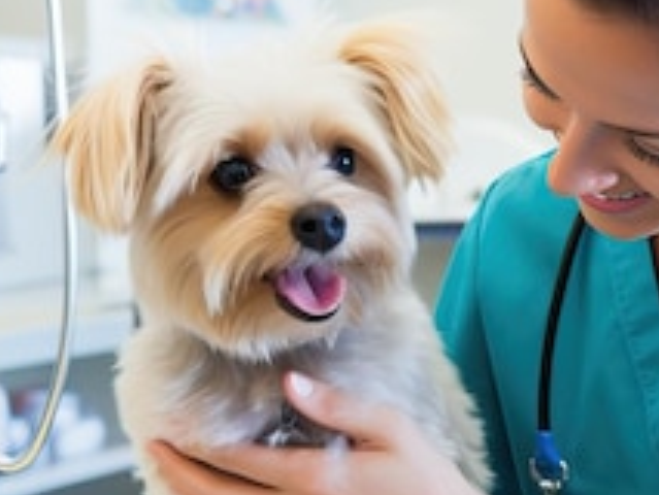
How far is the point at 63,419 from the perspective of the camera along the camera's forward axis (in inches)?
93.4

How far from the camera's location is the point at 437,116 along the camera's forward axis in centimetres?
101

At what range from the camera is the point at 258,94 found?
3.12ft

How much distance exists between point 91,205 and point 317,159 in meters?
0.17

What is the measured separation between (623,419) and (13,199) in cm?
164

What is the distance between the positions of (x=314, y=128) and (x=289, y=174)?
40 millimetres

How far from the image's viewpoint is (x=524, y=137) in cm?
250

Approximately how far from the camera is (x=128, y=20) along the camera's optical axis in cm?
265

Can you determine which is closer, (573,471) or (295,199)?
(295,199)

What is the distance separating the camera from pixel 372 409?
0.88m

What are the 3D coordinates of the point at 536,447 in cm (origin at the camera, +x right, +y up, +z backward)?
(18, -17, -109)

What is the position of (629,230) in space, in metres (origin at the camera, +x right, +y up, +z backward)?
(0.22, 0.01, -0.93)

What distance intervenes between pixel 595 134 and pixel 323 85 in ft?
0.69

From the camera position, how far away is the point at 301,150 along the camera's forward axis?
0.96 metres

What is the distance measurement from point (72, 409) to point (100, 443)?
8 cm

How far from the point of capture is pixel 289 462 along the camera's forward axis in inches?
33.5

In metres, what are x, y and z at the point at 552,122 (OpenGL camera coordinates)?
(0.17, 0.09, -0.96)

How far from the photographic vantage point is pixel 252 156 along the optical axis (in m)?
0.95

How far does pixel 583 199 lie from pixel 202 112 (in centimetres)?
28
